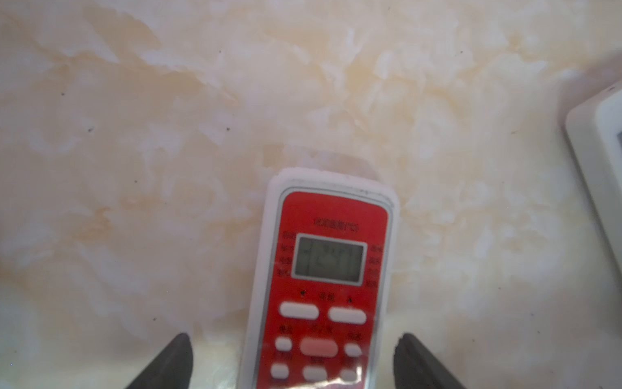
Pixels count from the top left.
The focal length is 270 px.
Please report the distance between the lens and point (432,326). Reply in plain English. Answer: That's 5.2in.
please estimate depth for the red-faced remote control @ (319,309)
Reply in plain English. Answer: The camera is 4.1in from the red-faced remote control @ (319,309).
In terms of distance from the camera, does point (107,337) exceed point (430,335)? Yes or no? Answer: no
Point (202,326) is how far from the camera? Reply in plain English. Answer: It's about 4.3in away.
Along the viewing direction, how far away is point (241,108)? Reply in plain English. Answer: Somewhere near 4.4in.
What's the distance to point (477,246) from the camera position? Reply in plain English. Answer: Looks like 5.4in.
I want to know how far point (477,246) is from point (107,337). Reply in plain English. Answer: Roughly 6.5in.
